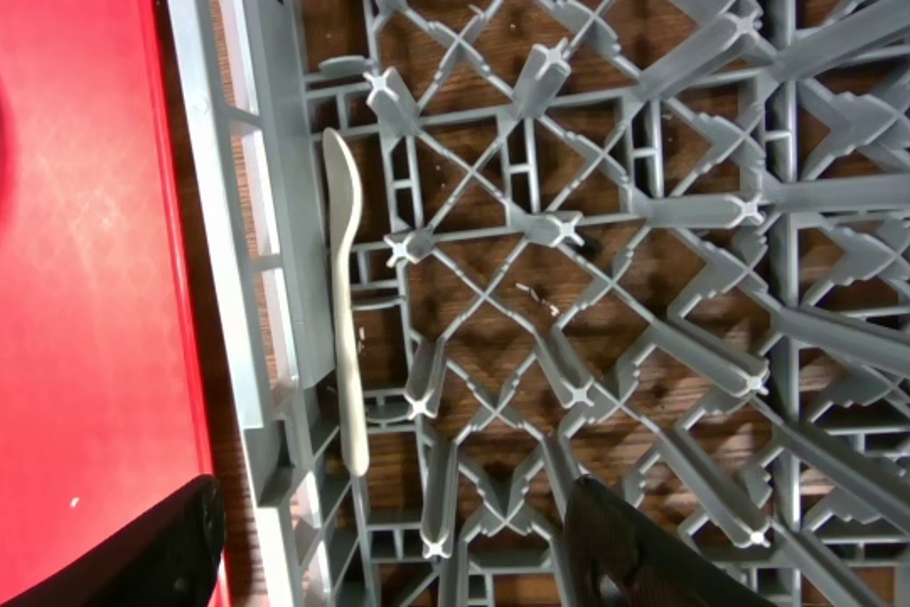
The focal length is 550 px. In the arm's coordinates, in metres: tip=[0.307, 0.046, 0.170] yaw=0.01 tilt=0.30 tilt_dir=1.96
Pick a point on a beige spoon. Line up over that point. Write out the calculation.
Beige spoon: pixel (344, 304)
Spot straight below the gripper: (438, 322)
Gap right in the picture ≈ -0.042 m
Gap up in the picture ≈ 0.011 m
Picture right, in the arm's axes = (cos(yaw), sin(yaw)) = (cos(0.01), sin(0.01)) = (1.000, 0.010)
Picture up, in the arm's axes = (-sin(yaw), cos(yaw)) = (-0.010, 1.000)
Move = gap right × picture right + gap up × picture up = -0.042 × (1.000, 0.010) + 0.011 × (-0.010, 1.000) = (-0.042, 0.011) m
New position = tip + move = (0.307, 0.046) + (-0.042, 0.011) = (0.265, 0.057) m
Distance to move = √((-0.042)² + 0.011²) = 0.043 m
Lined up before the move (within 0.02 m)? 0.043 ≥ 0.02, so no
